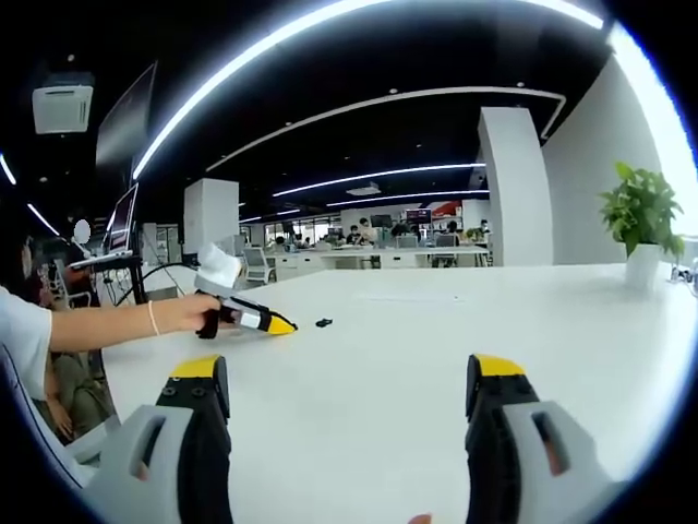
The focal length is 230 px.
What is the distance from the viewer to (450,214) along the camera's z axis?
15.515 feet

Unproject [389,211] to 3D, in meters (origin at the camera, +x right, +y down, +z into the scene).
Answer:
(0.899, -1.086, 4.883)

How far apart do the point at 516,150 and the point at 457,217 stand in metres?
2.748

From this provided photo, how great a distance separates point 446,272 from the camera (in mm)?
936

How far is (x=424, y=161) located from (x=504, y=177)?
7.683ft

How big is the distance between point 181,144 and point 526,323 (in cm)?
455.2

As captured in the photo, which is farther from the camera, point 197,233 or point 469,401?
point 197,233

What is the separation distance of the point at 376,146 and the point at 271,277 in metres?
2.930

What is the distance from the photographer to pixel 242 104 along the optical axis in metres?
2.268

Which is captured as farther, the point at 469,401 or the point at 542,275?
the point at 542,275

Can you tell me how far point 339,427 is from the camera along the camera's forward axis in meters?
0.169

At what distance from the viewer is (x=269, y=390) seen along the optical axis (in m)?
0.219

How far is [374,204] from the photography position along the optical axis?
4.936 meters

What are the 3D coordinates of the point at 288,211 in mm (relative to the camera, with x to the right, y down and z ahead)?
(-1336, -1106, 4907)

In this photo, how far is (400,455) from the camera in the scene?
131 millimetres

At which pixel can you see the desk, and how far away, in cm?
[360,349], 32.0 cm

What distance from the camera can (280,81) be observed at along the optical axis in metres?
1.977

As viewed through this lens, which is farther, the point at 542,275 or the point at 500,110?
the point at 500,110
